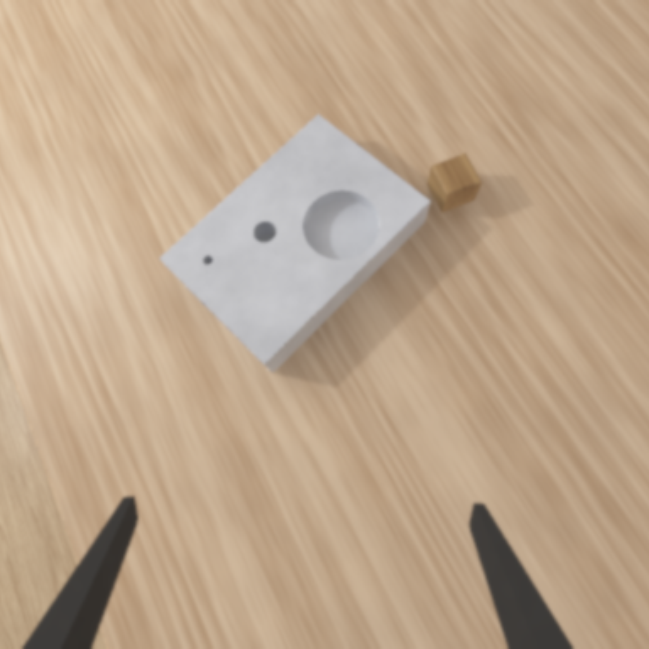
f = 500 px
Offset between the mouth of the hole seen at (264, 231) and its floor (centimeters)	2
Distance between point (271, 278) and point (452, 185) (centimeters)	15
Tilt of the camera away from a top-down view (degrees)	17
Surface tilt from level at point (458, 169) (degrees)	0
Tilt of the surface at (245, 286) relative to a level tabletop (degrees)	0
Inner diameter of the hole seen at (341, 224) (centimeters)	5
